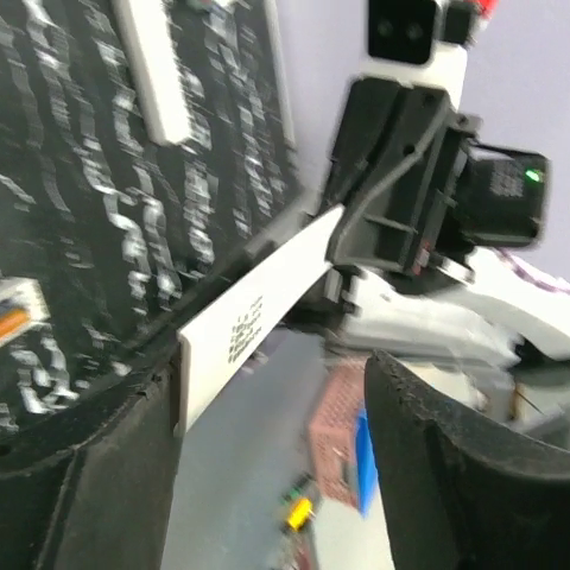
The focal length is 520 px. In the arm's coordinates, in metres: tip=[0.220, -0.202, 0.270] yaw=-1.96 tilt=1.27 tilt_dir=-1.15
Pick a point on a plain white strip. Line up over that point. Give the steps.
Plain white strip: at (153, 76)
Going straight down, the gripper lands at: (249, 348)
Gap right in the image ~ 0.251 m, ignoring height (the point only appears left of the landing spot because of the viewpoint)
Gap up in the image ~ 0.171 m
Image right, in the arm's axes = (cos(yaw), sin(yaw)) = (cos(-1.96), sin(-1.96)) = (-0.379, -0.925)
Image up, in the arm's axes = (-sin(yaw), cos(yaw)) = (0.925, -0.379)
Move = gap right * image right + gap up * image up = 0.251 * (-0.379, -0.925) + 0.171 * (0.925, -0.379) = (0.063, -0.297) m
New position = tip + move = (0.220, -0.202) + (0.063, -0.297) = (0.283, -0.499) m
Length of the move = sqrt(0.063**2 + (-0.297)**2) = 0.304 m
Lined up before the move (within 0.02 m)? 0.304 >= 0.02, so no
